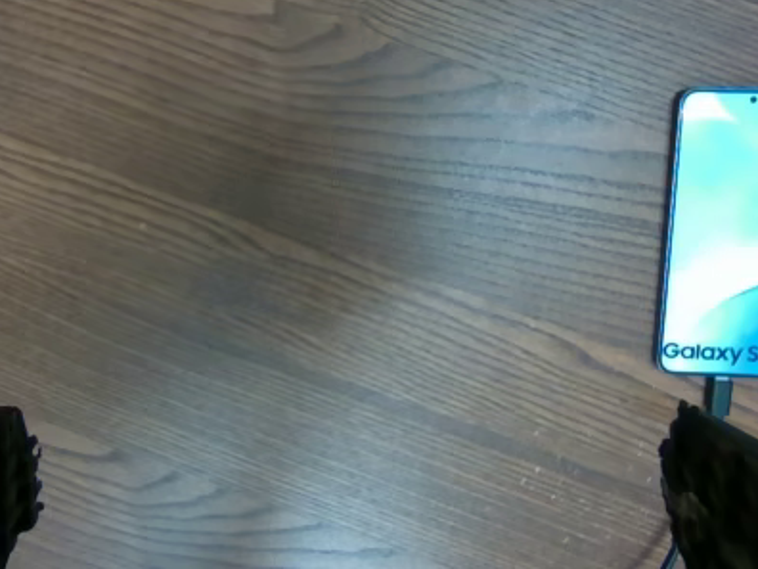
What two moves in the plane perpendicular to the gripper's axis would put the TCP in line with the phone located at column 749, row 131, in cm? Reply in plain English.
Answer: In the gripper frame, pointing the fingers straight at the phone located at column 749, row 131 calls for a shift of 22.2 cm right and 2.7 cm down.
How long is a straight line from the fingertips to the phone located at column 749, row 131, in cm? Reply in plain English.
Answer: The distance separating the phone located at column 749, row 131 from the fingertips is 33.3 cm.
